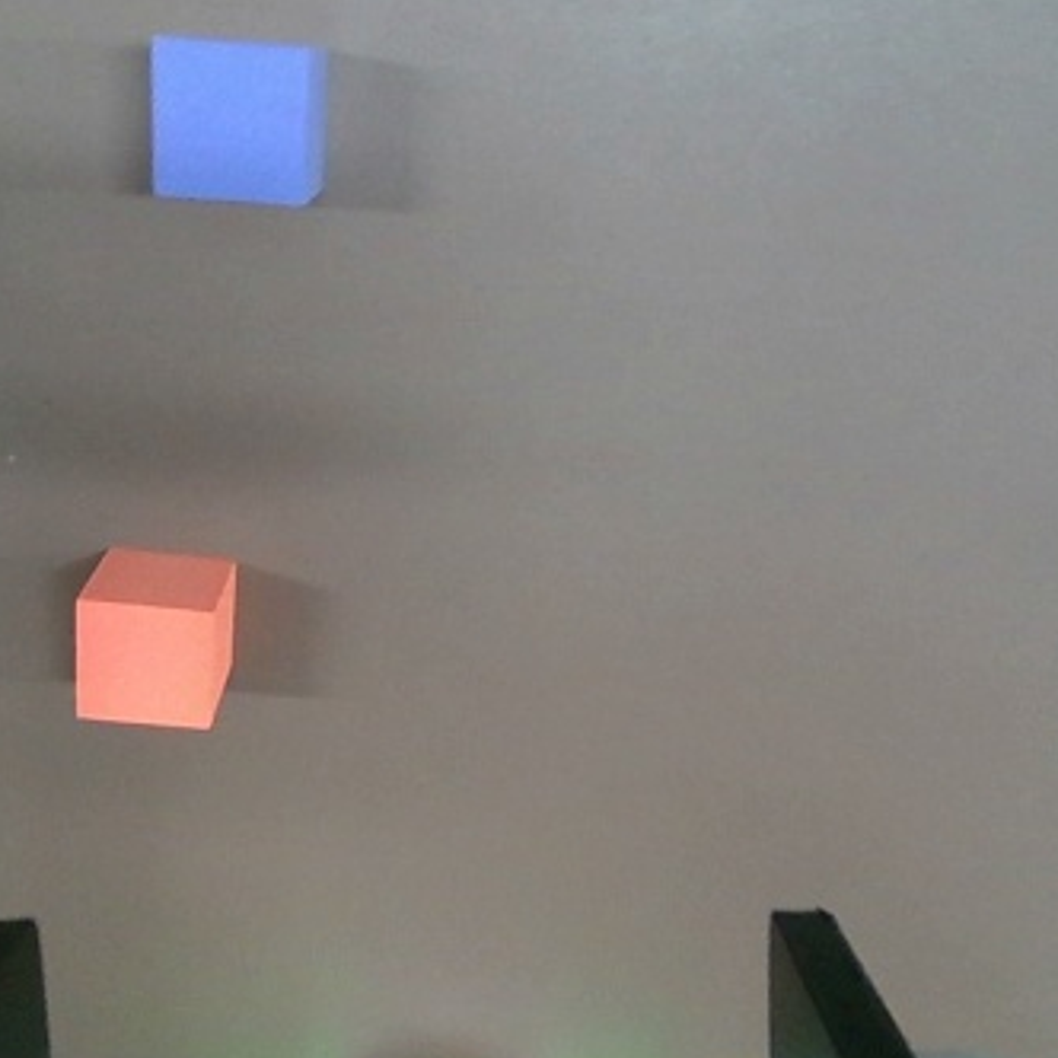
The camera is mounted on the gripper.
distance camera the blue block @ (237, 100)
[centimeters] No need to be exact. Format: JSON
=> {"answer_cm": 47}
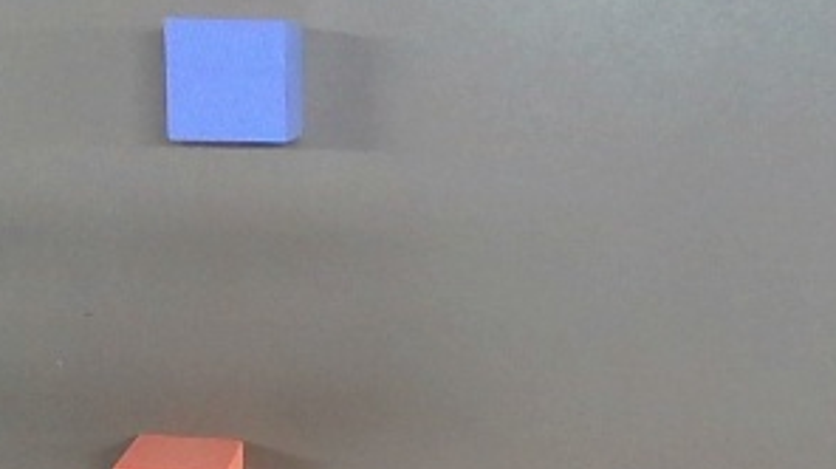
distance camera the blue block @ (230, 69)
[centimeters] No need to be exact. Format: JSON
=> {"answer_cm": 55}
